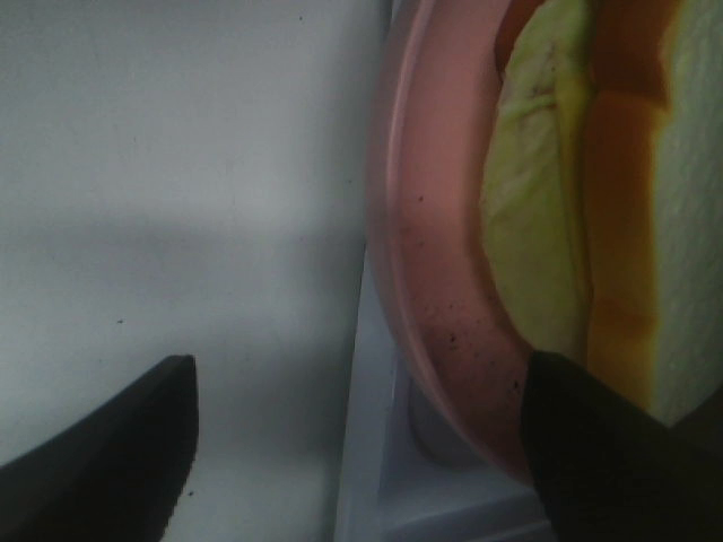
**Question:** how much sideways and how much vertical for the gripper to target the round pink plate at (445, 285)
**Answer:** 0.027 m right, then 0.000 m up

